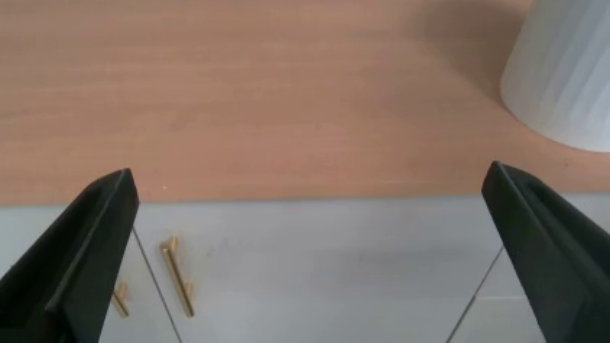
Estimate the camera's range to the spot at 473,49.
(A) 604 millimeters (B) 1145 millimeters
Answer:
A
Is the spot at 337,13 or is the spot at 197,275 the farther one from the camera?
(A) the spot at 197,275 (B) the spot at 337,13
Answer:
B
camera to the spot at 432,271 distance pls
(A) 1663 millimeters (B) 978 millimeters (C) 575 millimeters (D) 338 millimeters
Answer:
C
distance camera the spot at 201,252
(A) 504 millimeters (B) 1451 millimeters (C) 717 millimeters (D) 1020 millimeters
Answer:
A
